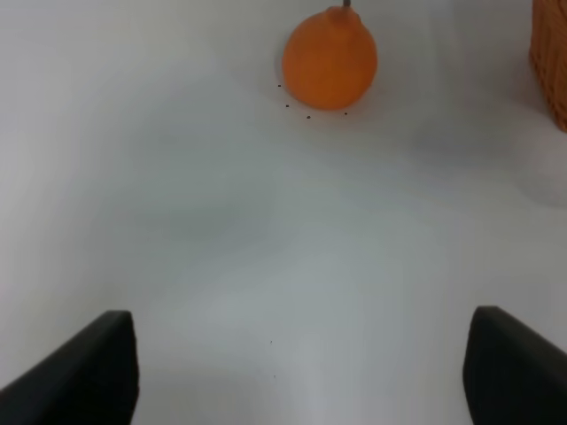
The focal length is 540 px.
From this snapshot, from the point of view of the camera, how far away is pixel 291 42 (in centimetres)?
45.5

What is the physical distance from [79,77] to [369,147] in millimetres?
277

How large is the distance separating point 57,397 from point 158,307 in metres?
0.31

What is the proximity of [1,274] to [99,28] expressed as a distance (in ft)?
0.89

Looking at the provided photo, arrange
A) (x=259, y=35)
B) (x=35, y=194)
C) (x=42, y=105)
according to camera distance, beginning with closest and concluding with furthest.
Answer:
1. (x=35, y=194)
2. (x=42, y=105)
3. (x=259, y=35)

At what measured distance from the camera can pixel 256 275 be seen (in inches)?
15.66

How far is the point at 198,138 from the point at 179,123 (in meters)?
0.03

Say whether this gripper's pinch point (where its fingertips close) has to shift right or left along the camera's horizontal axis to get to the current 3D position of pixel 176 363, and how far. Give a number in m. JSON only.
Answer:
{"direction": "left", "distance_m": 0.079}

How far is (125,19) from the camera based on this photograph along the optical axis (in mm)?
549

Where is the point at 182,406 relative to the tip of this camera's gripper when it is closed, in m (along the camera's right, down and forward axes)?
(-0.072, 0.093, 0.225)

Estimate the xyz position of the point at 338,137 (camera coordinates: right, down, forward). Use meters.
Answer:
(0.044, -0.068, 0.467)

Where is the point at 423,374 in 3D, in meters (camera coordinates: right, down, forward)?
(0.089, 0.106, 0.360)

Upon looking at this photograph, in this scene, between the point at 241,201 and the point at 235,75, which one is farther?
the point at 235,75

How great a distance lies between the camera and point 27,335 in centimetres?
37.4

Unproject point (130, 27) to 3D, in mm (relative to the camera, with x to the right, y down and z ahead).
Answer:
(-158, -187, 542)

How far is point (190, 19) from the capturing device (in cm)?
54.9

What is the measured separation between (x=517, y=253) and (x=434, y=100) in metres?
0.16

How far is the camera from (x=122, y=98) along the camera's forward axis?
0.49 metres

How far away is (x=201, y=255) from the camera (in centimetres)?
40.7

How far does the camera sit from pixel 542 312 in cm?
38.3

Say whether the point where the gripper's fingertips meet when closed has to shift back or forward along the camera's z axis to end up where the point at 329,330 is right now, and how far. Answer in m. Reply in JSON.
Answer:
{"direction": "forward", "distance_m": 0.252}

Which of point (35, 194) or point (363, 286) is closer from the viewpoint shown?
point (363, 286)

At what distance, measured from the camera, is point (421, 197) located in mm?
435

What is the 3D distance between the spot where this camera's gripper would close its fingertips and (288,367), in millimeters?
249

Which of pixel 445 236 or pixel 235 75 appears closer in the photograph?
pixel 445 236

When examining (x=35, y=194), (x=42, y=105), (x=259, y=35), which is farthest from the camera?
(x=259, y=35)

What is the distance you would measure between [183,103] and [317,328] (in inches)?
9.50
